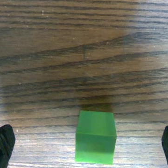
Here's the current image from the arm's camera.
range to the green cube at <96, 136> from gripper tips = 7 millimeters
